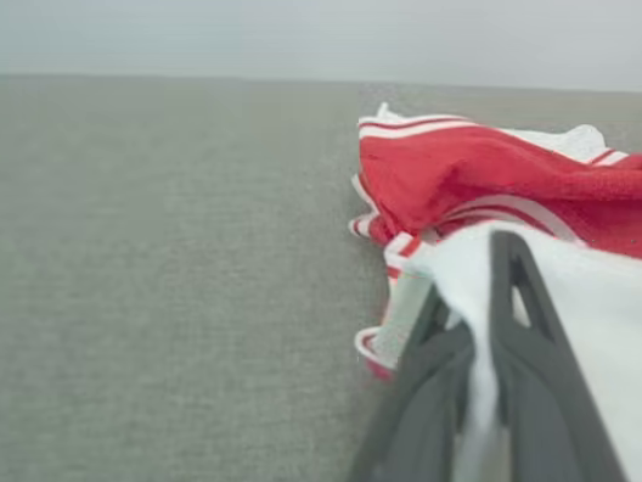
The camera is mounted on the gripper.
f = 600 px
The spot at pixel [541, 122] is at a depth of 372 mm.
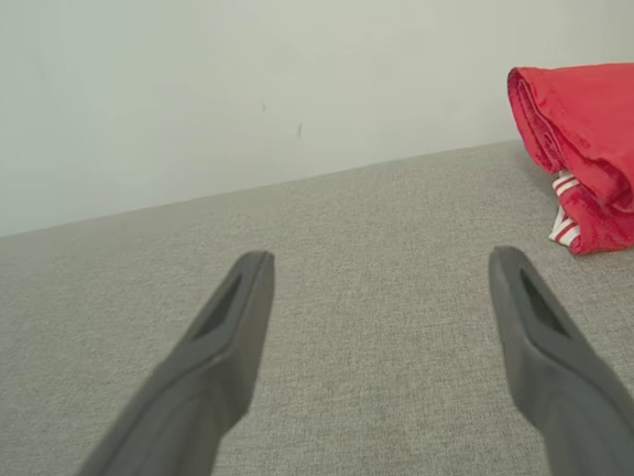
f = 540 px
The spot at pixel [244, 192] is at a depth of 492 mm.
